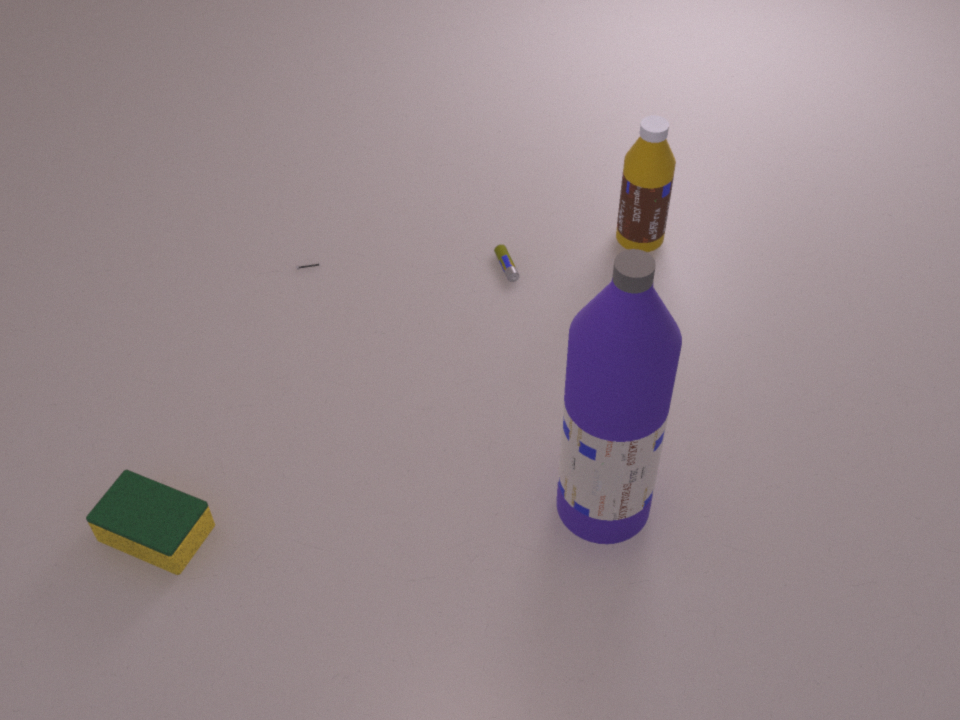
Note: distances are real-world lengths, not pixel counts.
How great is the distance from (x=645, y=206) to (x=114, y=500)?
63.2 centimetres

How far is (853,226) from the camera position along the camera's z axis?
126.0 centimetres

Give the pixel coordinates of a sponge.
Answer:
(151, 521)

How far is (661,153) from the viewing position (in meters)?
1.14

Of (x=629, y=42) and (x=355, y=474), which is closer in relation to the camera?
(x=355, y=474)

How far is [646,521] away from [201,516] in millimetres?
407

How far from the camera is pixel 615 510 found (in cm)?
93.6

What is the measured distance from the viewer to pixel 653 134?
1126mm

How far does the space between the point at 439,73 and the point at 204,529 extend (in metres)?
0.77

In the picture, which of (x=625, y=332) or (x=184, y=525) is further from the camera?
(x=184, y=525)

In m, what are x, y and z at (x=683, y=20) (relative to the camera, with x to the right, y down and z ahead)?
(0.297, -0.496, 1.561)

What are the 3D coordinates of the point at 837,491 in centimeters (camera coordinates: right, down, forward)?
(33.9, 12.5, 101.3)

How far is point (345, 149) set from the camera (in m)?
1.37

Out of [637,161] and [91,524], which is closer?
[91,524]

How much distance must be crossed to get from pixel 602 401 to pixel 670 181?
42.6 cm

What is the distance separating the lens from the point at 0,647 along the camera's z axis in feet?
3.01

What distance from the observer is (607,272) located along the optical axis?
1.21 metres

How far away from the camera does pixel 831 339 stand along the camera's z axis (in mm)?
1141
